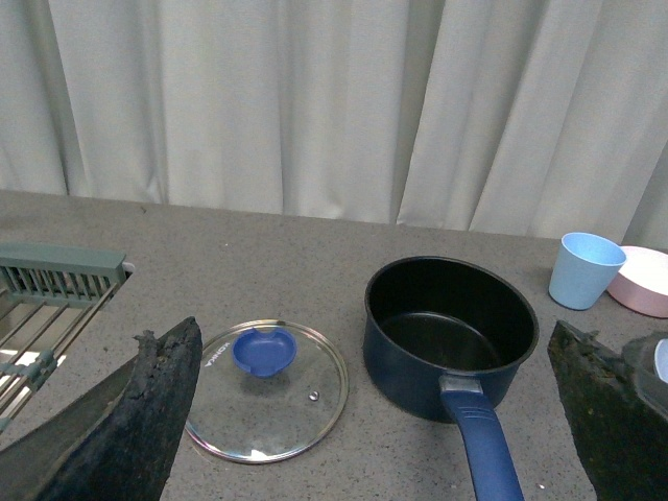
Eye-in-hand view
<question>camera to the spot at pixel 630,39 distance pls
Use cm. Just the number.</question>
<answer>54.7</answer>
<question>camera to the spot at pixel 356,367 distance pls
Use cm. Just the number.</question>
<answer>45.2</answer>
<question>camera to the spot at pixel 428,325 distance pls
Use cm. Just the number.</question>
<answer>50.3</answer>
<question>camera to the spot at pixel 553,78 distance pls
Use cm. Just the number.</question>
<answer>55.8</answer>
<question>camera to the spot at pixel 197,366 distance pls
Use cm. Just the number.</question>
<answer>9.6</answer>
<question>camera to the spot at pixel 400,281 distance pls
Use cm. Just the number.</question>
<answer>48.3</answer>
